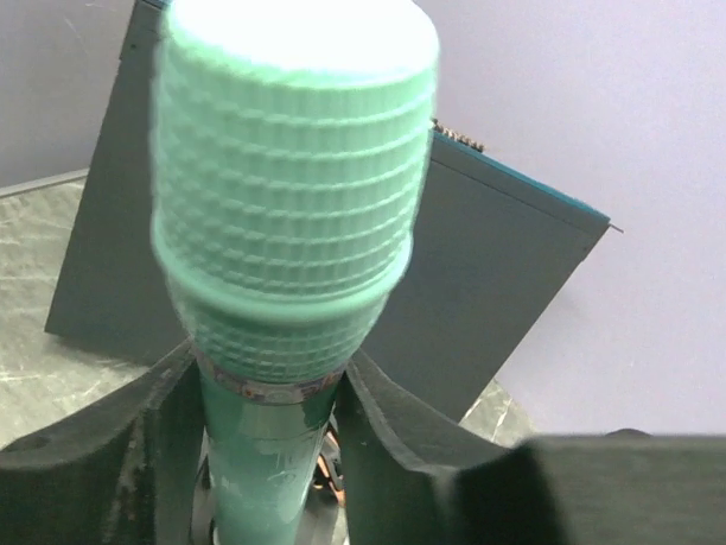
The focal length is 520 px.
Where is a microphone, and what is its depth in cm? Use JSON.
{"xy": [292, 89], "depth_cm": 6.0}
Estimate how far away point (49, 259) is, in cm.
53.0
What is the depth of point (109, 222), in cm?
41.1
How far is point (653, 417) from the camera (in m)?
0.61
